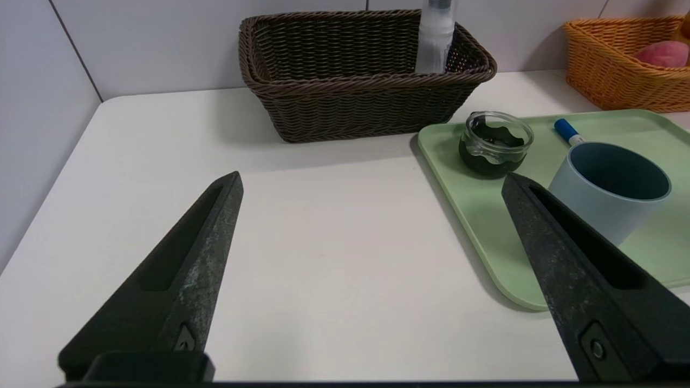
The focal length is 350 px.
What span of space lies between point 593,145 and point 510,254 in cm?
11.7

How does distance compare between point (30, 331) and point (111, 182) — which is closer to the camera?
point (30, 331)

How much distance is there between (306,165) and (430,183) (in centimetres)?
14.5

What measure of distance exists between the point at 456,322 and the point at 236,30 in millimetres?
458

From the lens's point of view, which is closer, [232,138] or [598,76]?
[232,138]

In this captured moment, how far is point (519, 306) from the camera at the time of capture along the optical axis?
0.295 meters

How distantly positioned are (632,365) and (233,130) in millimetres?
458

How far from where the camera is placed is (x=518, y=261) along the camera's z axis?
0.324 m

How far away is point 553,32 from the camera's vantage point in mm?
580

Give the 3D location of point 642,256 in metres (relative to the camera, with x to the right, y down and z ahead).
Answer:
(0.284, 0.059, 0.333)

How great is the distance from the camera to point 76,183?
385mm

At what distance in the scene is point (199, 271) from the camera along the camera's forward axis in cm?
8.2

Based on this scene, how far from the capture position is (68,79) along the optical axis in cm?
43.8

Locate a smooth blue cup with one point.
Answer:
[610, 189]

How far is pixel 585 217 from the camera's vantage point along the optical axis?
0.266 metres

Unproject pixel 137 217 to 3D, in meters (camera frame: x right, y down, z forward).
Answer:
(-0.212, 0.024, 0.354)

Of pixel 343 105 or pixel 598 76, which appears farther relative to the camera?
pixel 598 76

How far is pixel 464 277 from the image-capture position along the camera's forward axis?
313 mm
